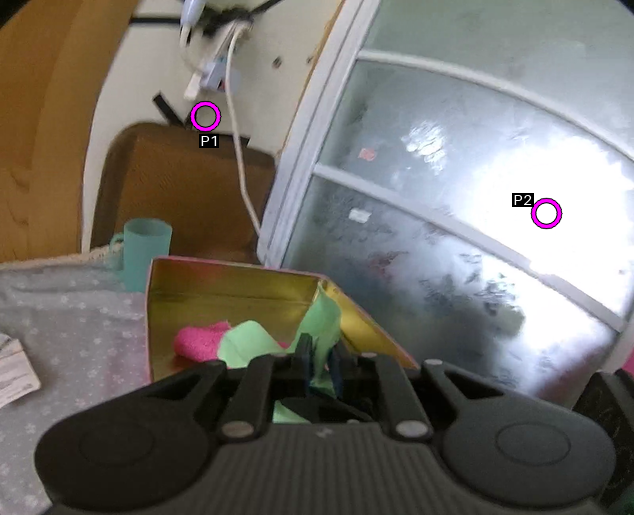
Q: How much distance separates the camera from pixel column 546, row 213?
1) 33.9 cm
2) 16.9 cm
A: 1)
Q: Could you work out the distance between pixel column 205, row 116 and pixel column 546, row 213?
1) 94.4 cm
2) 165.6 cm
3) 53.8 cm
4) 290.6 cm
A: 3)
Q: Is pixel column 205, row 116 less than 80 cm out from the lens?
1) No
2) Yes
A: 2)
